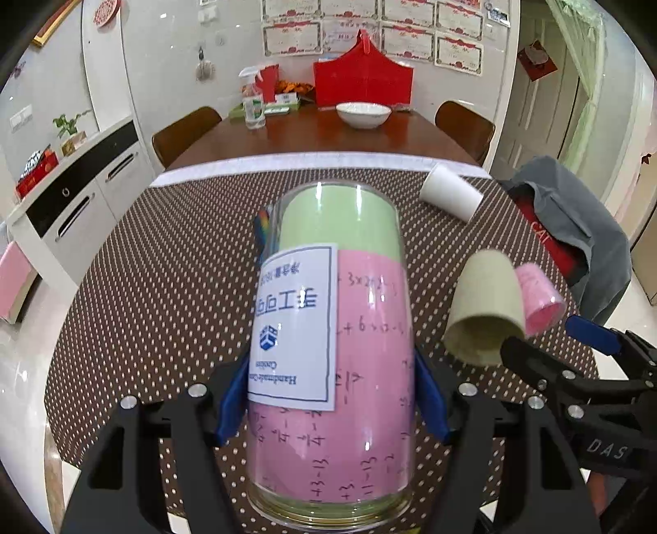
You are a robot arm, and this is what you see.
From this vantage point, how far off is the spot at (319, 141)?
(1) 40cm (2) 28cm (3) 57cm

3

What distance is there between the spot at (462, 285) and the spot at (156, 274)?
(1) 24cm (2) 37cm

2

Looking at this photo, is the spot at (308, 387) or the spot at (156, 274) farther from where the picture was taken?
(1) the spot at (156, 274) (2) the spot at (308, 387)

1

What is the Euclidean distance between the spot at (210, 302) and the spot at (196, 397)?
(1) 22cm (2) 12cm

1

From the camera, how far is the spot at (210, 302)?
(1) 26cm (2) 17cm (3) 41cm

1

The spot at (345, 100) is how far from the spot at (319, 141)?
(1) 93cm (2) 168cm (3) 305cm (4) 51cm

4

